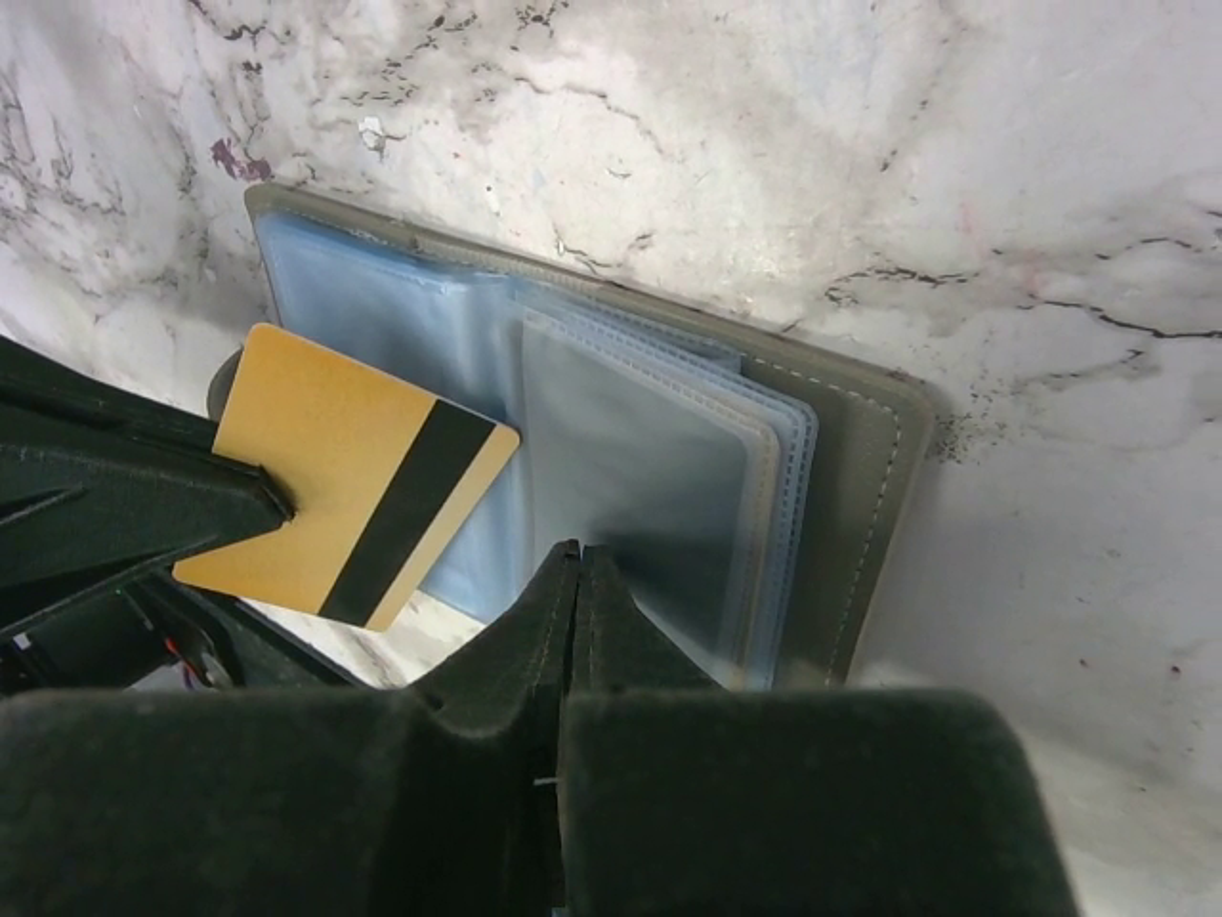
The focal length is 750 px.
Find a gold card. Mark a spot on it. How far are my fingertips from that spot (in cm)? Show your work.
Where the fingertips would meet: at (587, 562), depth ≈ 14.9 cm
Gold card: at (384, 467), depth ≈ 16.0 cm
Forward = object depth - fingertip depth = 16.0 - 14.9 = 1.1 cm
Right of the fingertips ≈ -4.4 cm
Down from the fingertips ≈ -1.9 cm
Total distance = √(forward² + right² + down²) = √(1.1² + (-4.4)² + (-1.9)²) = 4.9 cm
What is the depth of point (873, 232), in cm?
9.8
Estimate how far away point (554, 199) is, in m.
0.128
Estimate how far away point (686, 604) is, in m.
0.144
